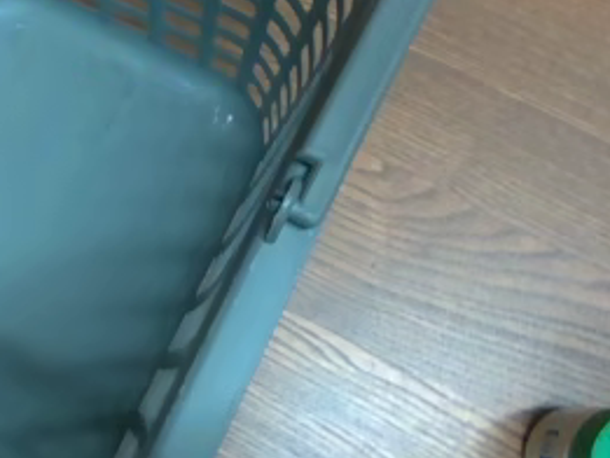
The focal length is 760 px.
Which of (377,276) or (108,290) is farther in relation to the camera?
(377,276)

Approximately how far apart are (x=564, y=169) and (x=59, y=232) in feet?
1.15

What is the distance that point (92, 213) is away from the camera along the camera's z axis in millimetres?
474

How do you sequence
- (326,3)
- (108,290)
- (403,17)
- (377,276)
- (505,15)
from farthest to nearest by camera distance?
(505,15), (377,276), (108,290), (326,3), (403,17)

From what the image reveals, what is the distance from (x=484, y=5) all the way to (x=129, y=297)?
33.6cm

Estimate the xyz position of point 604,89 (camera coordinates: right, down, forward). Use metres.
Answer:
(0.215, -0.101, 0.571)

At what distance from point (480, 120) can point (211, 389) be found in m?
0.39

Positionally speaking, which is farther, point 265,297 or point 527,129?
point 527,129

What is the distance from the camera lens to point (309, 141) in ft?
0.68

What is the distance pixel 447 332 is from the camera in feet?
1.68

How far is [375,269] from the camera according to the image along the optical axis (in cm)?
51.4

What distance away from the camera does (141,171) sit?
48.5cm

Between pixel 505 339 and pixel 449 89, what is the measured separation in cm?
17.8

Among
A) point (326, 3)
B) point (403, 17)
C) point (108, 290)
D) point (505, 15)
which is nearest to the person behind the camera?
point (403, 17)

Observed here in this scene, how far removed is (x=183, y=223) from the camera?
48.1 centimetres

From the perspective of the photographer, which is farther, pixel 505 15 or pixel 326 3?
pixel 505 15

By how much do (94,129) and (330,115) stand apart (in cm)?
31.6

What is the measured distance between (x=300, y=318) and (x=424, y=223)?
0.355 feet

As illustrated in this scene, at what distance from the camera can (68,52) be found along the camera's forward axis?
0.49 metres

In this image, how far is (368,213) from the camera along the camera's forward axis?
0.52 metres

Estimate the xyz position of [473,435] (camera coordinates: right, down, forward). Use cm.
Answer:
(10.5, 13.2, 49.9)

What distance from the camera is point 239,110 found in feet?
1.65

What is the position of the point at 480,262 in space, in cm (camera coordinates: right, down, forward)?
(11.6, 2.3, 52.6)
